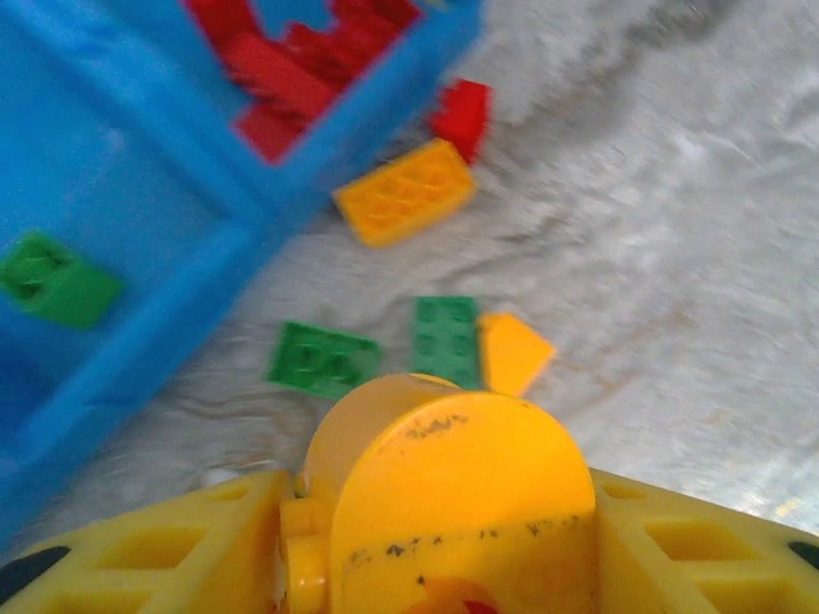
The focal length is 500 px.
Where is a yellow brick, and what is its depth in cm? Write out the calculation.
Pixel: (428, 184)
Opposite edges: (350, 225), (465, 165)
Size in pixels = √((465 − 350)² + (225 − 165)²) = 130 px
Physical size ≈ 6.6 cm
Distance = focal length × physical size / size in pixels = 500 × 6.6 / 130 = 25.4 cm
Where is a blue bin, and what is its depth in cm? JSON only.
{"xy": [129, 165], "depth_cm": 29.5}
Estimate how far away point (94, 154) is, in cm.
30.0
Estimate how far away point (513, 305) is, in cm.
25.7
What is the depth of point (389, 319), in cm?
26.1
